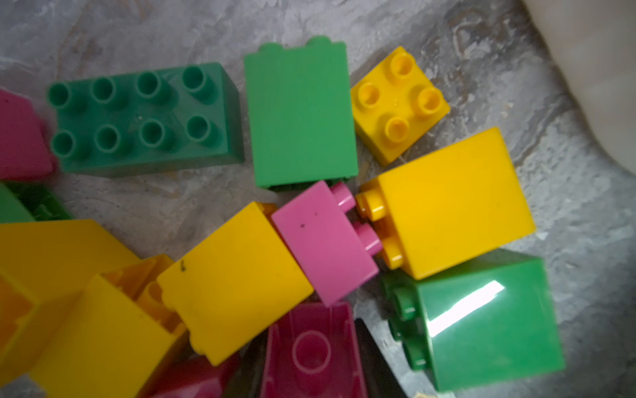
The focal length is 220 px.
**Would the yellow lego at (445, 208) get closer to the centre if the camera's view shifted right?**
yes

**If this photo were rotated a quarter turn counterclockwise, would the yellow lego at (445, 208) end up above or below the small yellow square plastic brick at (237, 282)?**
above

